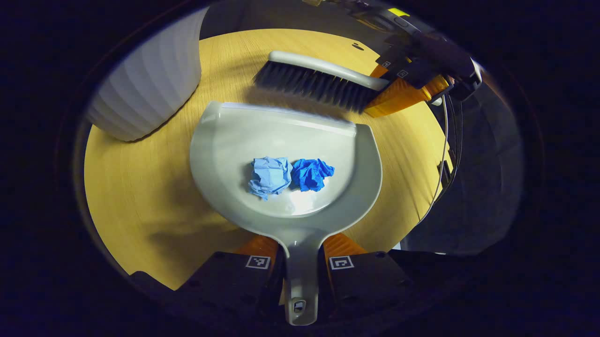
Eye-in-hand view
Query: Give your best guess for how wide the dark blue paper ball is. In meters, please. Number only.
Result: 0.042
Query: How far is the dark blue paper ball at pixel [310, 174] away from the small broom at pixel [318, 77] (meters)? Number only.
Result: 0.115
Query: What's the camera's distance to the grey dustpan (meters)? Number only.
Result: 0.142
